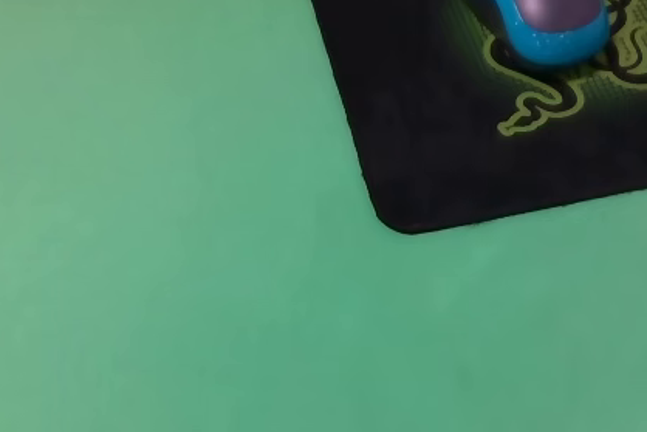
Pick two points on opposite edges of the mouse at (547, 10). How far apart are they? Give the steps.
Real size ≈ 7.1 cm
Edge pixels: (472, 10), (605, 10)
Size in pixels = 605 - 472 = 133 px
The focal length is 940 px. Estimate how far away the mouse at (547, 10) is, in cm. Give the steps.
Distance = focal length * real size / size in pixels = 940 * 7.1 / 133 = 50.2 cm
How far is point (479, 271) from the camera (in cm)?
43.6
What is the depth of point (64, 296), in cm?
42.7
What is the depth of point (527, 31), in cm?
48.2
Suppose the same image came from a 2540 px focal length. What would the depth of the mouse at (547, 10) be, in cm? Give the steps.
Distance = focal length * real size / size in pixels = 2540 * 7.1 / 133 = 135.6 cm
